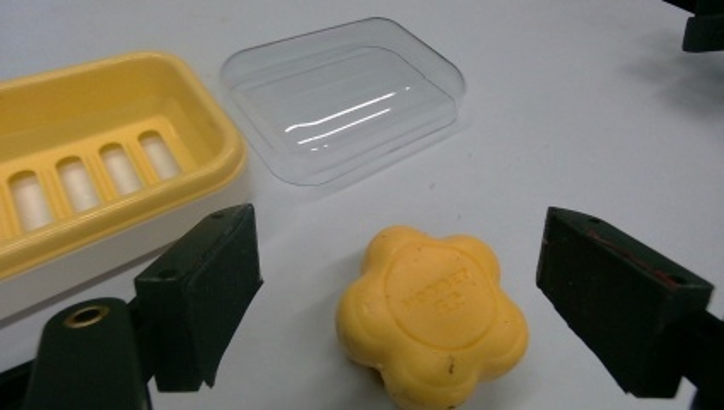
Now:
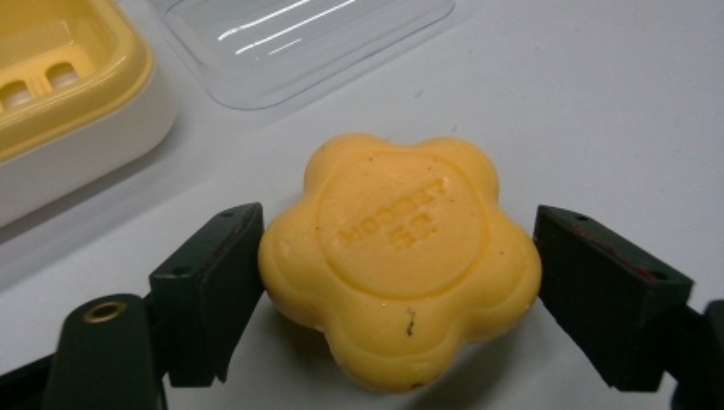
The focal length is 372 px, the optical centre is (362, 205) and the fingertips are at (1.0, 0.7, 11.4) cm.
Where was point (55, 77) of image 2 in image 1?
[143, 140]
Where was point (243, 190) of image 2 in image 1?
[299, 254]
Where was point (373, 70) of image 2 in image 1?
[400, 166]
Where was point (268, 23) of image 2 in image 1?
[326, 123]
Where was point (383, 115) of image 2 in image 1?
[407, 202]
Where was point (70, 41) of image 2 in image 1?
[160, 114]
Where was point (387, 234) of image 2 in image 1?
[433, 304]
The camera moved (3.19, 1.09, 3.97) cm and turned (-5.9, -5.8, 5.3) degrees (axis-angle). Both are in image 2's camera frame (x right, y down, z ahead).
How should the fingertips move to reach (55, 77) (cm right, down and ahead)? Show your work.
In image 1: (143, 140)
Lens distortion: small
With the camera's turn undone = (143, 140) rotated by (5.9, 5.8, -5.3) degrees = (181, 123)
Shift in x = 181 − 55 = 126 px
Pixels from centre = 181 − 362 = -181 px
Depth = (focal length × move right − pixels from centre × move ahead) / shift = (372 × 3.19 − (-181) × 3.97) / 126 = (1186.68 − (-718.57)) / 126 = 1905.25 / 126 = 15.1 cm
Right of the camera ≈ -12.6 cm
Down from the camera ≈ -5.3 cm
Offset = (right, down, depth) − fingertips = (-12.6, -5.3, 15.1) − (1.0, 0.7, 11.4) = (-13.6, -6.0, 3.7) cm
If I closed now, would that point be between the fingertips? no
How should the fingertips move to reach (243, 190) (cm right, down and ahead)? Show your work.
In image 1: (299, 254)
Lens distortion: small
With the camera's turn undone = (299, 254) rotated by (5.9, 5.8, -5.3) degrees = (340, 219)
Shift in x = 340 − 243 = 97 px
Pixels from centre = 340 − 362 = -22 px
Depth = (focal length × move right − pixels from centre × move ahead) / shift = (372 × 3.19 − (-22) × 3.97) / 97 = (1186.68 − (-87.34)) / 97 = 1274.02 / 97 = 13.1 cm
Right of the camera = (x − centre x) × depth / focal length = (243 − 362) × 13.1 / 372 = -4.2 cm
Down from the camera = (y − centre y) × depth / focal length = (190 − 205) × 13.1 / 372 = -0.5 cm
Offset = (right, down, depth) − fingertips = (-4.2, -0.5, 13.1) − (1.0, 0.7, 11.4) = (-5.2, -1.2, 1.7) cm
If I closed now, would that point be between the fingertips? no
